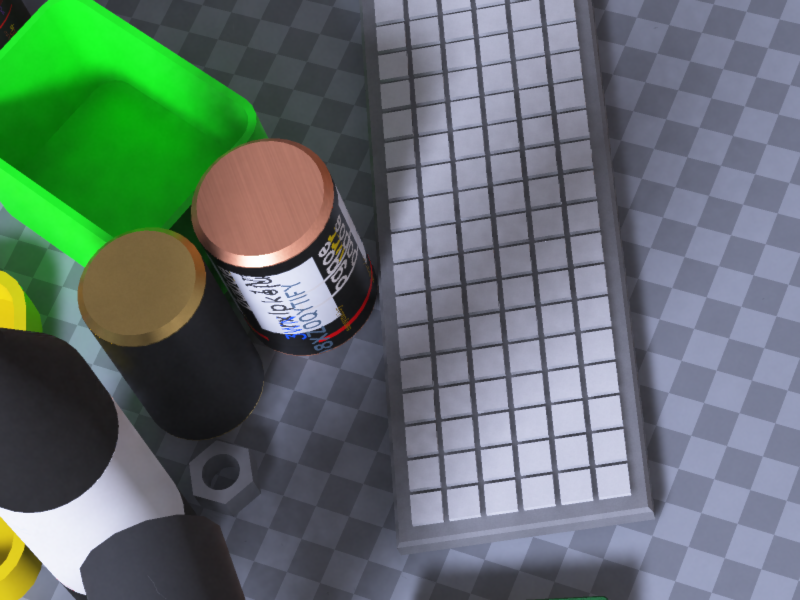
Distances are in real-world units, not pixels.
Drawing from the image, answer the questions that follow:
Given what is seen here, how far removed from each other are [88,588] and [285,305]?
33.5cm

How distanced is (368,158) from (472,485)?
0.21 metres

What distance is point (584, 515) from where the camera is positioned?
4.245 ft

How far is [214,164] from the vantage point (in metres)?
1.32

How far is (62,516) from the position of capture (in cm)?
121.1

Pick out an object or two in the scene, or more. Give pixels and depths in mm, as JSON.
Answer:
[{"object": "bin", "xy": [107, 129], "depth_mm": 1474}, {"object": "can", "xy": [171, 333], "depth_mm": 1269}]

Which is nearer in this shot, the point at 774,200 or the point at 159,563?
the point at 159,563

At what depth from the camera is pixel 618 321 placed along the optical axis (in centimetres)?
133.9

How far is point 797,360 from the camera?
1323 millimetres

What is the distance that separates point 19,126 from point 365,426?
27.0 cm

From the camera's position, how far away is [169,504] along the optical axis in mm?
1286

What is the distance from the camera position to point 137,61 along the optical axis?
143.3 centimetres

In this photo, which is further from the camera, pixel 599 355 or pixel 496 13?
pixel 496 13

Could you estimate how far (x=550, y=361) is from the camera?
133.3cm

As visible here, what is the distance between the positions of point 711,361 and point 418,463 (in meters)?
0.16

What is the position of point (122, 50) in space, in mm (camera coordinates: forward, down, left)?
(1436, -138, 153)

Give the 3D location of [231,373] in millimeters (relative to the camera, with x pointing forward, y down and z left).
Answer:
(1332, 38, 86)
